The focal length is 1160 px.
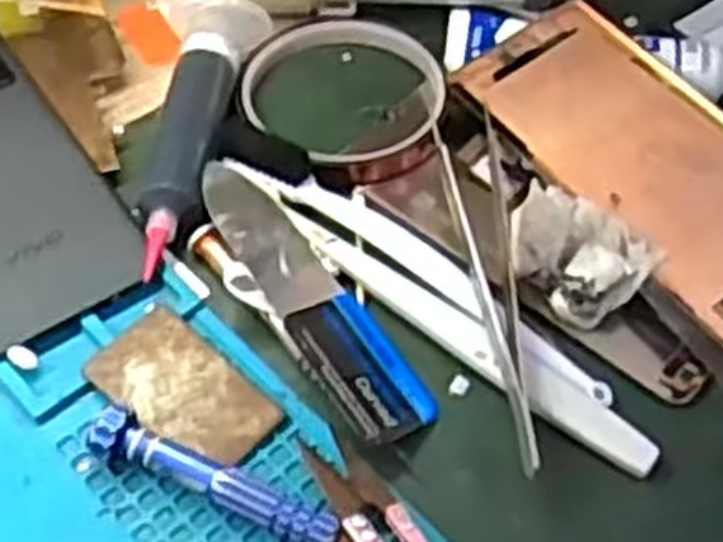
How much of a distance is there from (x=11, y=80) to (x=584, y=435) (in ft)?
0.848

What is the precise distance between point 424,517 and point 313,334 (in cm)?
7.0

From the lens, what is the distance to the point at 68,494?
0.375 m

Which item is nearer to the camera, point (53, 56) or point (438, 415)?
point (438, 415)

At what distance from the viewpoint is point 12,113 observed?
17.73 inches

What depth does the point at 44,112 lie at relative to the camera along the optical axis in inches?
17.80

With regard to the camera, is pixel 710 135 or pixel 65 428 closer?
pixel 65 428

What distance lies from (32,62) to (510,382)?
0.236m

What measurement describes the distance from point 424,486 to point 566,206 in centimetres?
11.5

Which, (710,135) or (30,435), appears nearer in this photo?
(30,435)

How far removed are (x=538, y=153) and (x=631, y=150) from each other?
3.6 cm

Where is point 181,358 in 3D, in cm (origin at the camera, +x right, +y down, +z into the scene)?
(-6.1, 2.9, 39.9)

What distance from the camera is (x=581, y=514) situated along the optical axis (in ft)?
1.250

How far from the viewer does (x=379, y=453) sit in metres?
0.385

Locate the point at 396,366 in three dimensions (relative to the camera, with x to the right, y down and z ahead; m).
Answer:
(0.012, 0.032, 0.404)

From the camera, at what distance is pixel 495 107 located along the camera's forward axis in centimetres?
46.4

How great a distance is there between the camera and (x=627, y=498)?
1.260ft

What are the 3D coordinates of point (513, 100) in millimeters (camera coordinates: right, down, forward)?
(62, -69, 465)

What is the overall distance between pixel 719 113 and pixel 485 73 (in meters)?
0.094

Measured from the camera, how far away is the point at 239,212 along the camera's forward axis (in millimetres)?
421

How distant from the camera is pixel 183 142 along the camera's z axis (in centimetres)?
44.3
